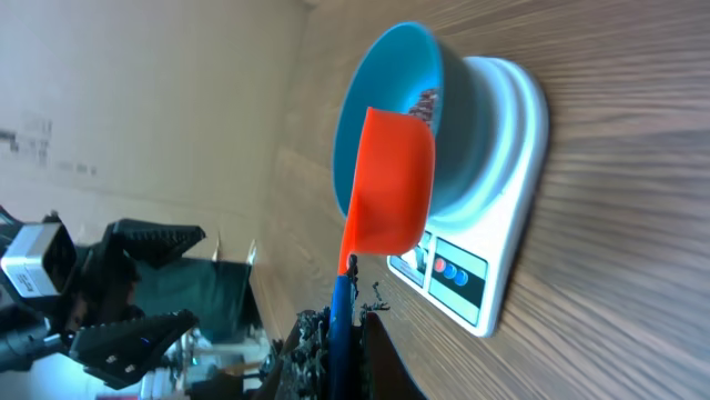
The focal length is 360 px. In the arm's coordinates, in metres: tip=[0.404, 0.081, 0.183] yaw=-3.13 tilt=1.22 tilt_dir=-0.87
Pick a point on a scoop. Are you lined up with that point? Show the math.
Scoop: at (387, 182)
Where the gripper would land if lowered vertically: (677, 338)
Gap right in the image ≈ -0.010 m
Gap up in the image ≈ 0.052 m
Image right, in the arm's axes = (cos(yaw), sin(yaw)) = (cos(-3.13), sin(-3.13)) = (-1.000, -0.012)
Image up, in the arm's axes = (-sin(yaw), cos(yaw)) = (0.012, -1.000)
Move = gap right × image right + gap up × image up = -0.010 × (-1.000, -0.012) + 0.052 × (0.012, -1.000) = (0.011, -0.052) m
Target = tip + move = (0.404, 0.081) + (0.011, -0.052) = (0.415, 0.029) m
Distance to move = √(0.011² + (-0.052)²) = 0.053 m
Lined up (within 0.02 m)? 0.053 ≥ 0.02, so no
